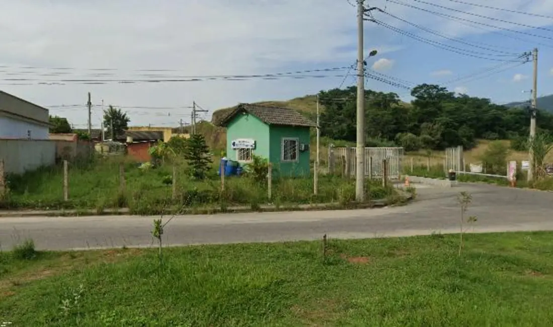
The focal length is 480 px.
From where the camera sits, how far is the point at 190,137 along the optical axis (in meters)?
25.1

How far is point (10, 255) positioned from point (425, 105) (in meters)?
76.8

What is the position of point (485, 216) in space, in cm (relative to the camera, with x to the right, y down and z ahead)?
(653, 166, 1502)

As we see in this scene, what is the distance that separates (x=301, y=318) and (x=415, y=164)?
4212 centimetres

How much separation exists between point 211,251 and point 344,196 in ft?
31.9

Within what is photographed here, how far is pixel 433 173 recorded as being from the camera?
36938 millimetres

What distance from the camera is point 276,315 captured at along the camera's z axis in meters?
5.30

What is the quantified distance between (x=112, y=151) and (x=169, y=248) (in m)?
39.0

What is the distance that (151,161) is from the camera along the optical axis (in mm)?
31688

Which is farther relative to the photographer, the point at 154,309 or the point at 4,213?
the point at 4,213

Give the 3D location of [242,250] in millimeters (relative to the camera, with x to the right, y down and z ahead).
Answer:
(-626, 1612, 8938)

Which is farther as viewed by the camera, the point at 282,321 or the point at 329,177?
the point at 329,177

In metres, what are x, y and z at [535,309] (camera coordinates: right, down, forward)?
(2.79, 1.58, 5.20)

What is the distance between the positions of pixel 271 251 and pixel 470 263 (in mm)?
3350

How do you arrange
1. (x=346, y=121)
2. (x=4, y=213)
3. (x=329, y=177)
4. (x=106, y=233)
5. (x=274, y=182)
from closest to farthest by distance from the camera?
(x=106, y=233) → (x=4, y=213) → (x=274, y=182) → (x=329, y=177) → (x=346, y=121)

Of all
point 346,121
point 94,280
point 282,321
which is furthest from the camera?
point 346,121

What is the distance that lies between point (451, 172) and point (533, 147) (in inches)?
187

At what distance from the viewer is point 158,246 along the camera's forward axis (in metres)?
9.60

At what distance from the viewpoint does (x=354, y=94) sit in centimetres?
7650

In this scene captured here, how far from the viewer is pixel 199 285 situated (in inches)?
233

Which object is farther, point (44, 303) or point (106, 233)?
point (106, 233)

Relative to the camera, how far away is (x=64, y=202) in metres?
16.1

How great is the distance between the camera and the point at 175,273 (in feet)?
21.1
